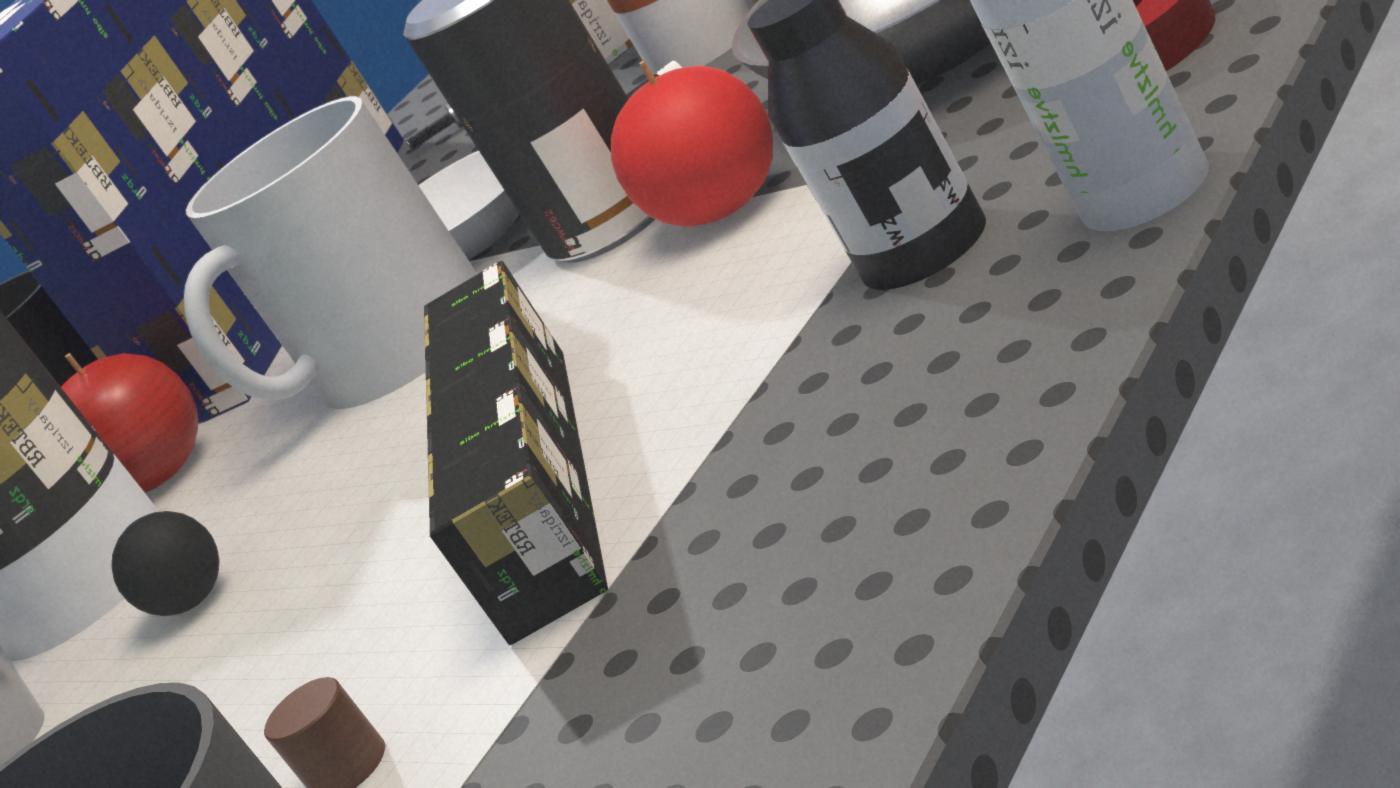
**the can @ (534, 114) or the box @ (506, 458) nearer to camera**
The box

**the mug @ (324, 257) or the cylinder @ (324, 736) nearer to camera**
The cylinder

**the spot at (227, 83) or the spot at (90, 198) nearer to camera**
The spot at (90, 198)

